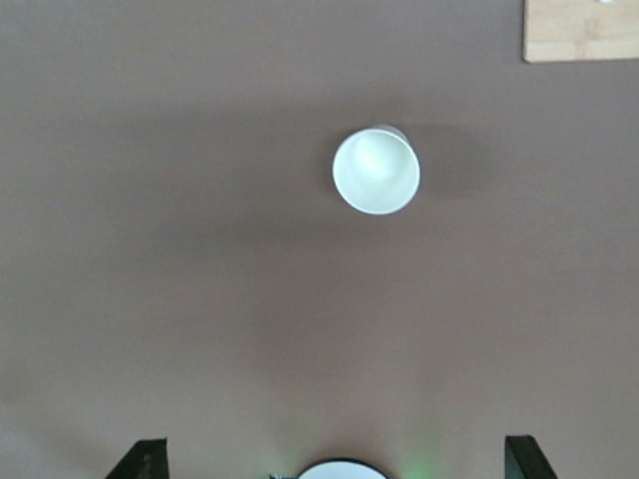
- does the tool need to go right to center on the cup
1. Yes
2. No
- 1.
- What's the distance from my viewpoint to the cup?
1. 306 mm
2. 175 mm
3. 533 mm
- 3.
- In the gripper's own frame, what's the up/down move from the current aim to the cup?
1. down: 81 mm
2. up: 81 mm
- 2.
